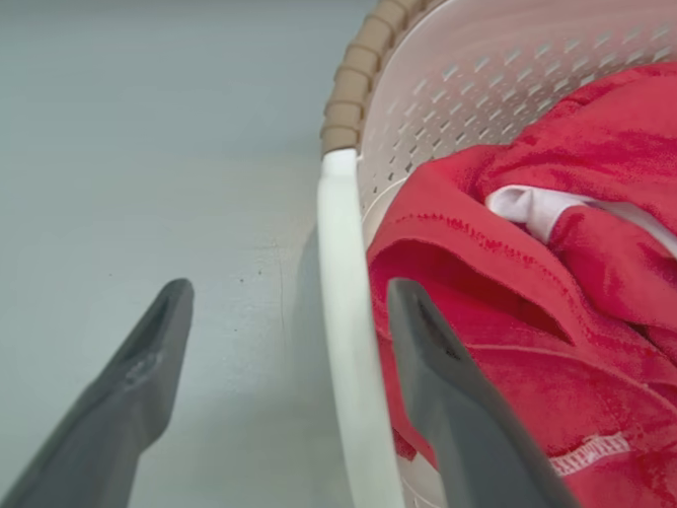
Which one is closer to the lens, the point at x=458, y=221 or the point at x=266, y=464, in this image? The point at x=458, y=221.
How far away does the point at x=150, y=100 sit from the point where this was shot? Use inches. 11.2 inches.
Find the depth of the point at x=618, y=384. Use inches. 5.9 inches.
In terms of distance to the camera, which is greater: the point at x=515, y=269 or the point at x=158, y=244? The point at x=158, y=244.
